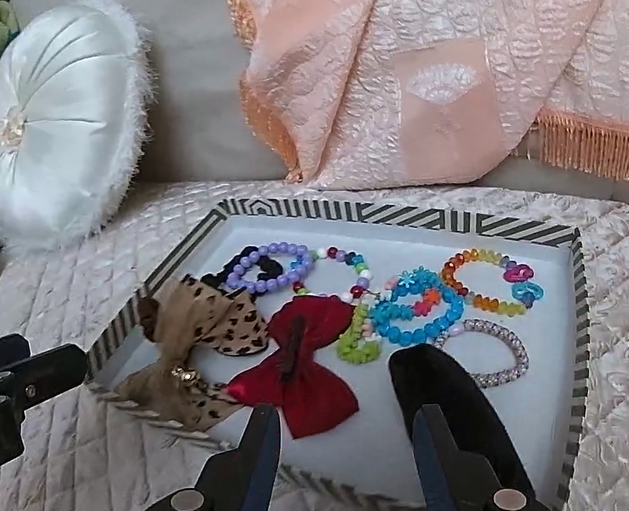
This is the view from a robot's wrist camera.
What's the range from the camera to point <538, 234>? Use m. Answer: approximately 0.304 m
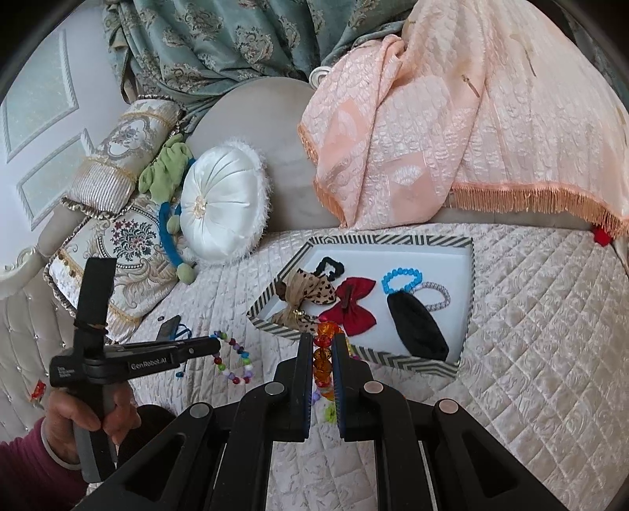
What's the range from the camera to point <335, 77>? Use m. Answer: approximately 0.434 m
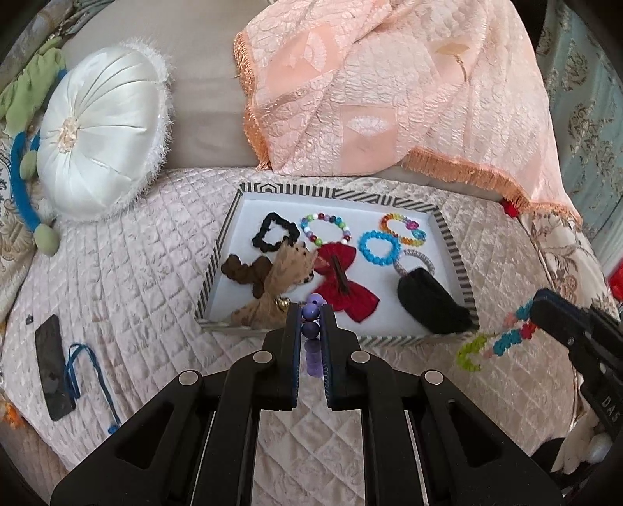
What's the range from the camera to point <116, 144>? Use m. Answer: approximately 0.271 m
